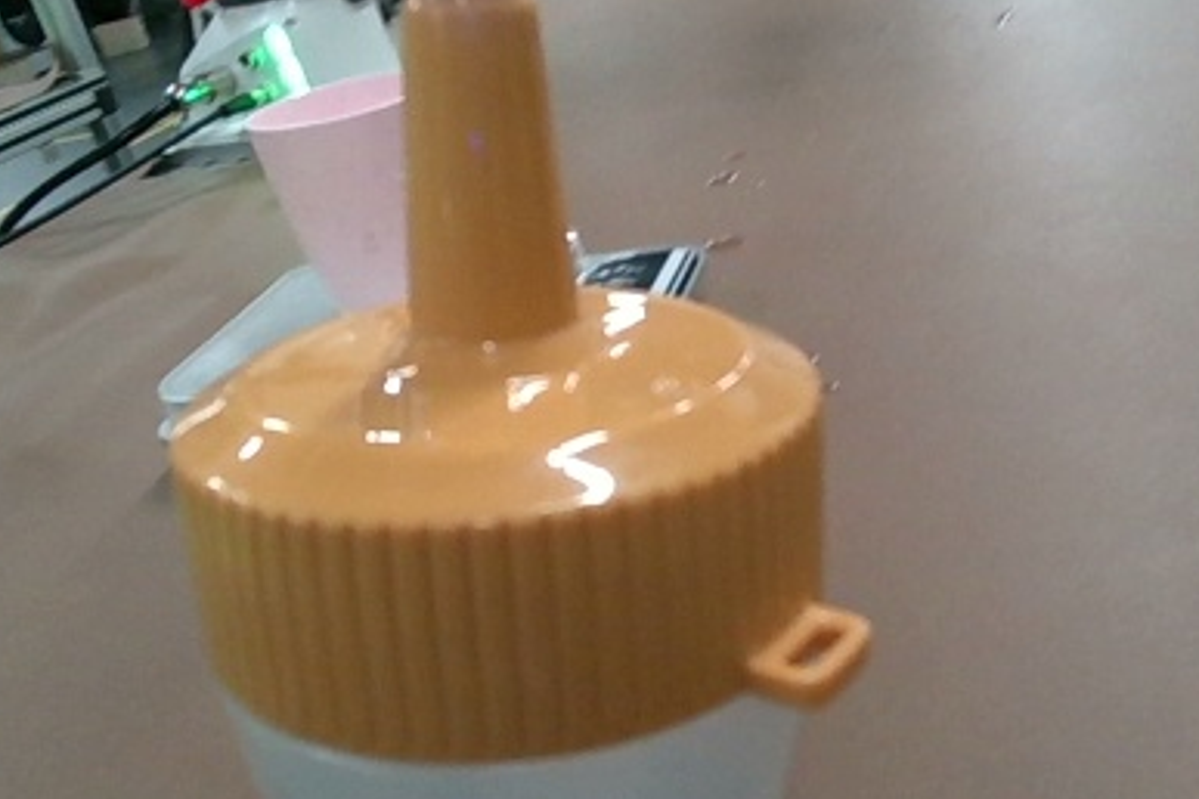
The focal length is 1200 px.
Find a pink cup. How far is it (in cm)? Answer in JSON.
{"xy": [326, 140], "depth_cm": 42.0}
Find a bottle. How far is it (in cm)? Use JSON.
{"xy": [500, 512], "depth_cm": 7.7}
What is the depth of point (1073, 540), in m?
0.323
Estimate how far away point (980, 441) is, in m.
0.375
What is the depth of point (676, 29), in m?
1.096
